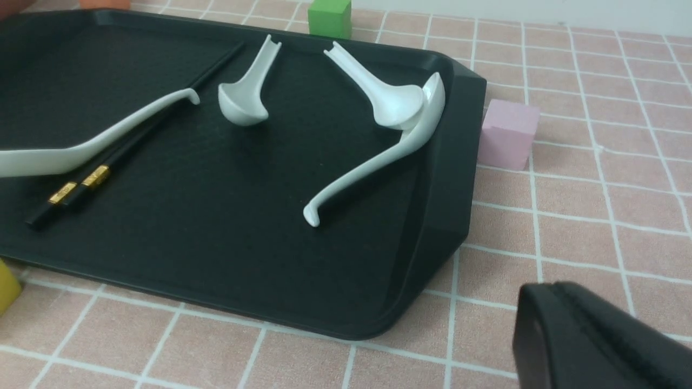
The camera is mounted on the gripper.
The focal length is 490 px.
Give me the range from the camera to the yellow cube @ (6, 286). (Unit: mm) No need to be exact.
271 mm
Pixel (355, 92) is further than pixel (479, 322) by how much (mm)? No need to be exact.
158 mm
Pixel (291, 158) or pixel (476, 342), farther from camera?
pixel (291, 158)
Pixel (227, 195): more than 200 mm from the lens or not?
yes
i need the depth for pixel (239, 286)
(Unit: mm) No need to be exact.
285 mm
